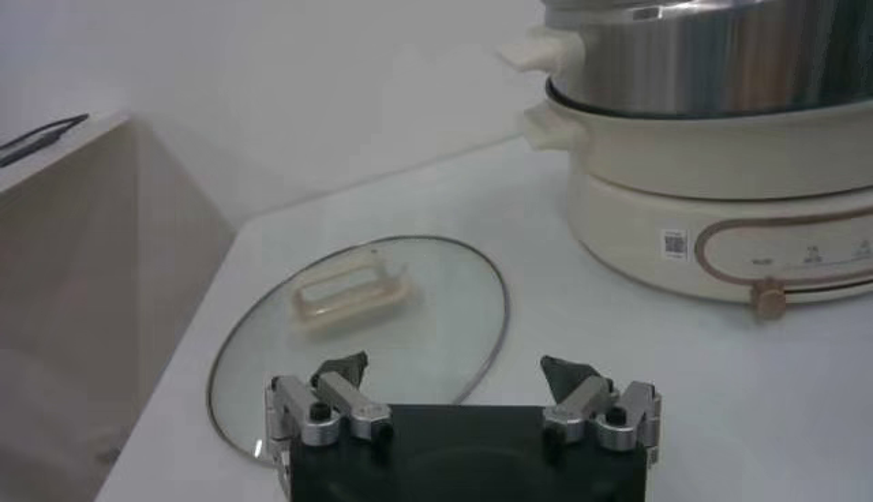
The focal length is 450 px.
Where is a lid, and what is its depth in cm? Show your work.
Position in the image: (401, 299)
Edges: (209, 385), (506, 293)
Size in pixels = √((506 − 209)² + (385 − 293)²) = 311 px
Actual size ≈ 28.0 cm
Depth = focal length × actual size ÷ size in pixels = 450 × 28.0 ÷ 311 = 40.5 cm
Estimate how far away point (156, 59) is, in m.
0.590
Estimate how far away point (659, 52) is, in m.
0.252
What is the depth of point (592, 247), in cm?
40.5
